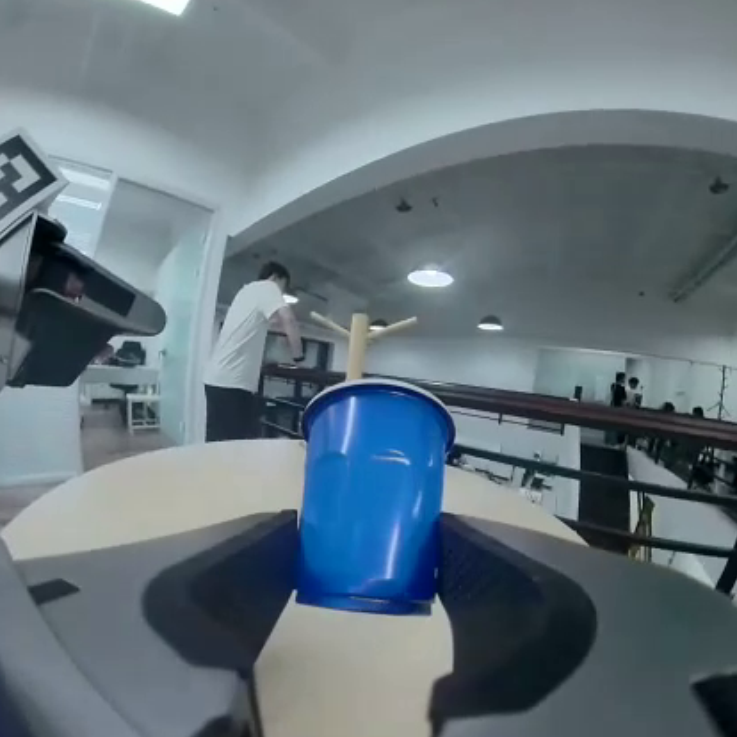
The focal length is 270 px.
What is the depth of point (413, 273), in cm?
278.3
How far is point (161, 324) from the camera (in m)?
0.178
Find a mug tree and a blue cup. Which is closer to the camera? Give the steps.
Mug tree: pixel (360, 342), depth: about 34.5 cm
Blue cup: pixel (371, 495), depth: about 10.0 cm
Compare the depths: 10.0 < 34.5
Closer to the camera: blue cup
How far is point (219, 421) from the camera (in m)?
1.652
